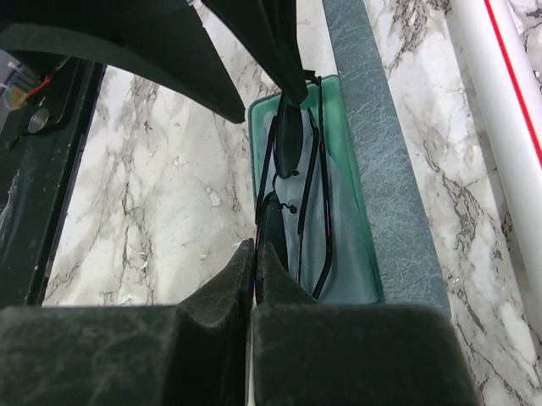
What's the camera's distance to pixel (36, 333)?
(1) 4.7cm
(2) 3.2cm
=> 2
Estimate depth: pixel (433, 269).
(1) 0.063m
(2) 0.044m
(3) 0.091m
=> 3
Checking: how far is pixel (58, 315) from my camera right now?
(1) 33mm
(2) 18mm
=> 1
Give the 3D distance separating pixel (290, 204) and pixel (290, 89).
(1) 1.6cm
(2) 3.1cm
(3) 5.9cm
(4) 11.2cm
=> 3
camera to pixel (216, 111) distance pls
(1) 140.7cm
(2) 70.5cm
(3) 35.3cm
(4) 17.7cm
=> 4
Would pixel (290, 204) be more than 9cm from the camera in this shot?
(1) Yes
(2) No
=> 1
